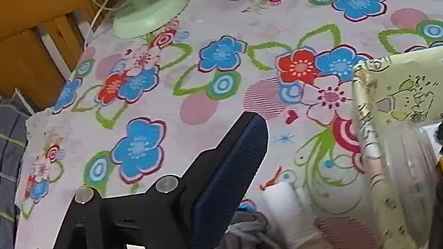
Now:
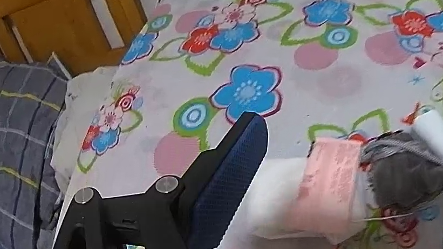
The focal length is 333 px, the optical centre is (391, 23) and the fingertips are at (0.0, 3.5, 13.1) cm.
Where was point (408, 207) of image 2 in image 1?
out of view
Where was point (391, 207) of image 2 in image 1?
out of view
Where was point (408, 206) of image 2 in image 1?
out of view
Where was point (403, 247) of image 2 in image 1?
out of view
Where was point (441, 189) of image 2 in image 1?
out of view
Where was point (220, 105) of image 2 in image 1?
[117, 160]
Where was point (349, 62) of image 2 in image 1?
[226, 116]
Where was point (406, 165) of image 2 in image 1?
[236, 247]
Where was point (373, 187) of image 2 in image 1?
out of view
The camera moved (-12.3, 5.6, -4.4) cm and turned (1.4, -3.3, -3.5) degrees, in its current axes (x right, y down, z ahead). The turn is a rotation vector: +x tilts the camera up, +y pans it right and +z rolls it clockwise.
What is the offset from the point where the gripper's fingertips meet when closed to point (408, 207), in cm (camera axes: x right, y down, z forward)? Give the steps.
In image 1: out of view, so can't triangulate
Depth by eye ≈ 21.5 cm
Right of the camera ≈ 1.2 cm
Down from the camera ≈ 13.2 cm
From the fingertips = (right, down, depth) - fingertips = (1.2, 13.2, 21.5) - (0.0, 3.5, 13.1) = (1.2, 9.7, 8.4) cm
If I closed now, would that point be between the fingertips? no
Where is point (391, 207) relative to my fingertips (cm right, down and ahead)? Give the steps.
In image 1: out of view, so can't triangulate
Depth by eye ≈ 22.3 cm
Right of the camera ≈ 0.0 cm
Down from the camera ≈ 13.8 cm
From the fingertips = (right, down, depth) - fingertips = (0.0, 13.8, 22.3) - (0.0, 3.5, 13.1) = (0.0, 10.3, 9.2) cm
If I closed now, would that point be between the fingertips? no
